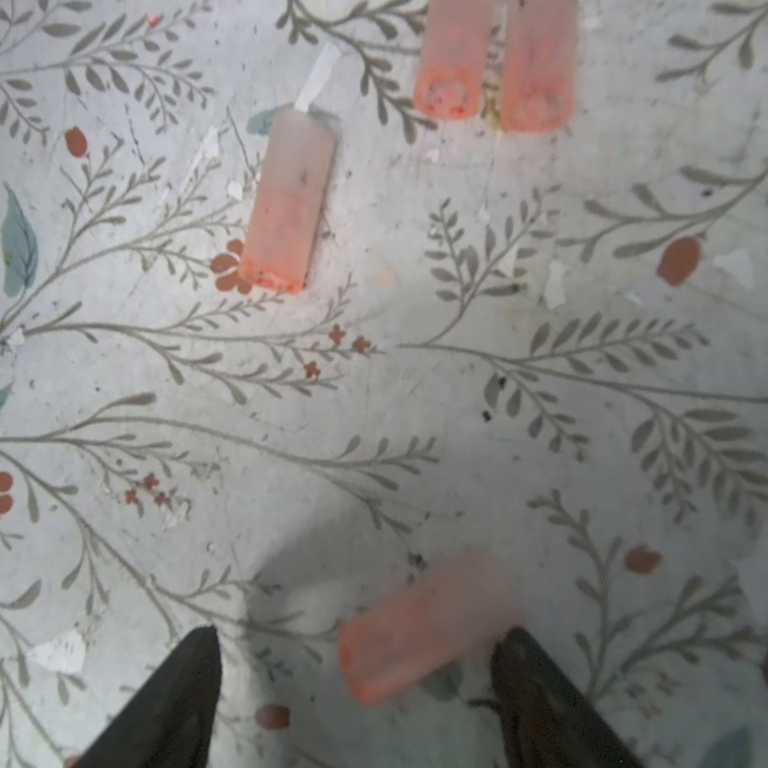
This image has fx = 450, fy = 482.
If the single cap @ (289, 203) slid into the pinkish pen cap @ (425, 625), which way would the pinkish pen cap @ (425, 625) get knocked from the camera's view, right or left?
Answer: Right
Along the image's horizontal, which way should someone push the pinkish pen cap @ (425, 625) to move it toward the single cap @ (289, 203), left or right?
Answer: Left
